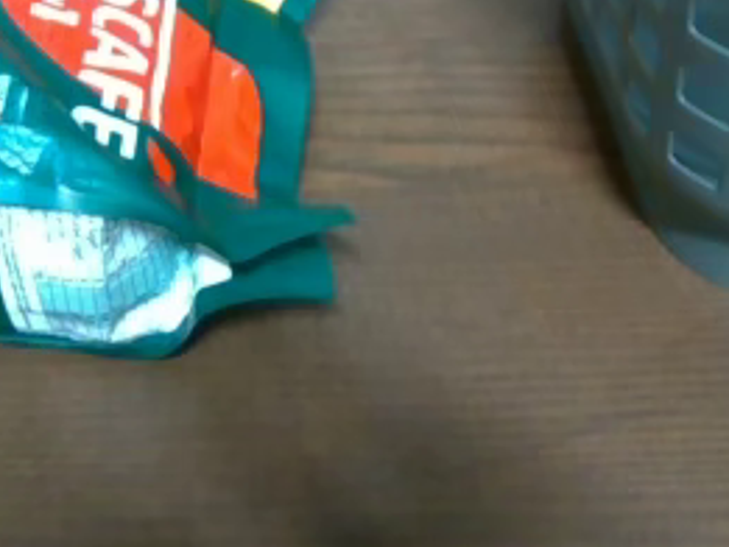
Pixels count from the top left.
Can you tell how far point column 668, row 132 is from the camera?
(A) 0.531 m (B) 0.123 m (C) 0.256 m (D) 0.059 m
(C) 0.256 m
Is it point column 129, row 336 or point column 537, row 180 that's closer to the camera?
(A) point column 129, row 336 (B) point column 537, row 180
(A) point column 129, row 336
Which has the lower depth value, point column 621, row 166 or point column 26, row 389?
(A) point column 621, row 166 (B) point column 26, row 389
(B) point column 26, row 389
